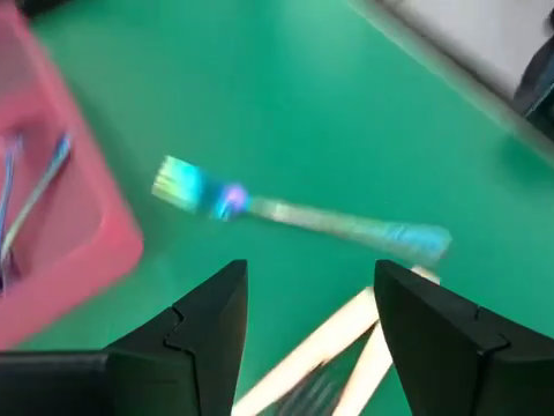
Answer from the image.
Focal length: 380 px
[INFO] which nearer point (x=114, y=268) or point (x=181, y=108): point (x=114, y=268)
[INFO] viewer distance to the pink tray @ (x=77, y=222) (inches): 11.3
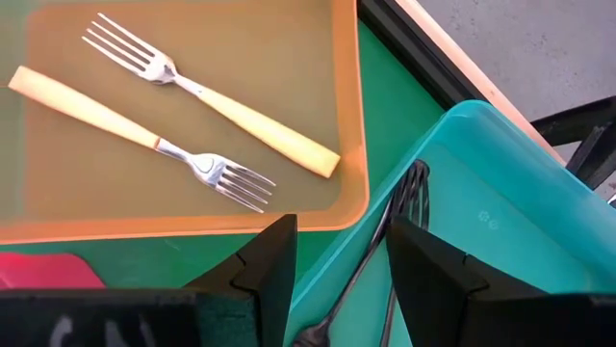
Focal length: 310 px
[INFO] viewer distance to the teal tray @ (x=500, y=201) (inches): 9.3
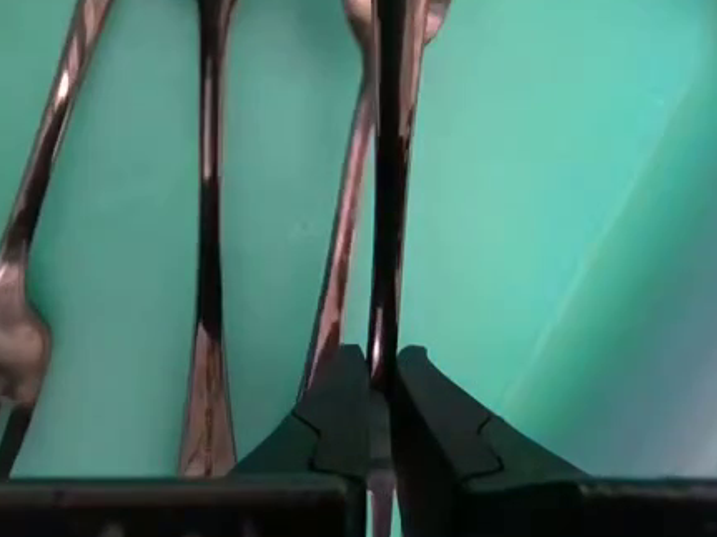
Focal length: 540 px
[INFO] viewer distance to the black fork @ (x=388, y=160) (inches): 3.7
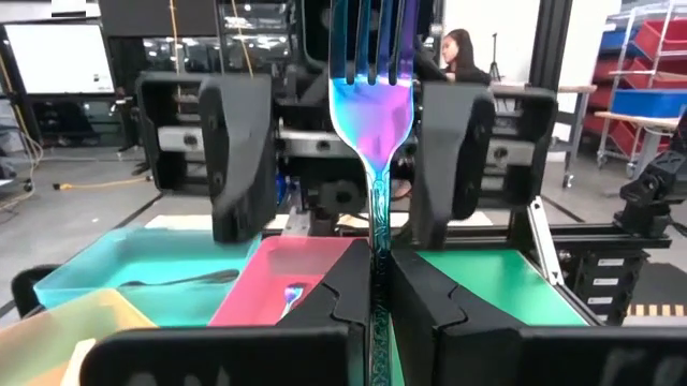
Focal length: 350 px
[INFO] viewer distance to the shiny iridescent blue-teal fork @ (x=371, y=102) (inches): 4.0
